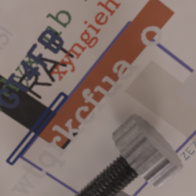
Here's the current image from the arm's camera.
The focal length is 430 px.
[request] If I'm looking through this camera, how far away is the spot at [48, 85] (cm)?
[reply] approximately 17.8 centimetres
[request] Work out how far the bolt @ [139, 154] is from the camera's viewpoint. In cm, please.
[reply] approximately 16.2 centimetres
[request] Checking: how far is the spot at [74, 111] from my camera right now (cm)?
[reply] approximately 18.3 centimetres
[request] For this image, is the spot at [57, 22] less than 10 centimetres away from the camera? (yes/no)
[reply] no
